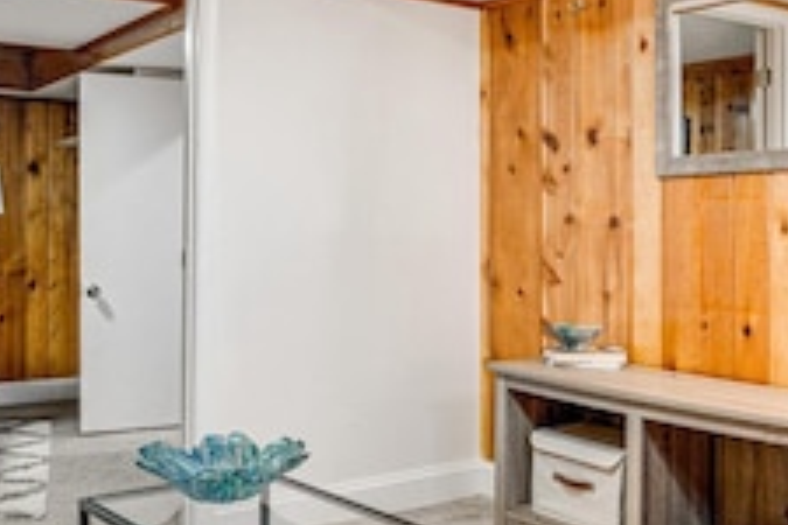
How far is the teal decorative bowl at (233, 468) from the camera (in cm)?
223.0
